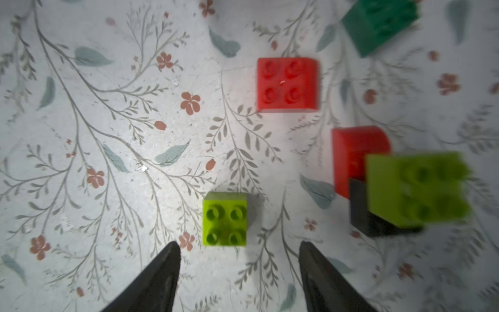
**Question:** To be placed on the red lego brick at x=286, y=76, does the lime green brick at x=224, y=206 have to go down or up in the frame?
**Answer:** Up

**Question:** State which side of the image the red lego brick at x=286, y=76 should be moved toward to align with the gripper.
**Answer:** Left

**Question:** moving the gripper 100 millimeters forward: do the fingertips end up past the red lego brick at x=286, y=76? Write 1 for yes and 0 for no.
**Answer:** 1

**Question:** Are the fingertips left or right of the lime green brick at x=224, y=206 from this viewpoint?
**Answer:** Right

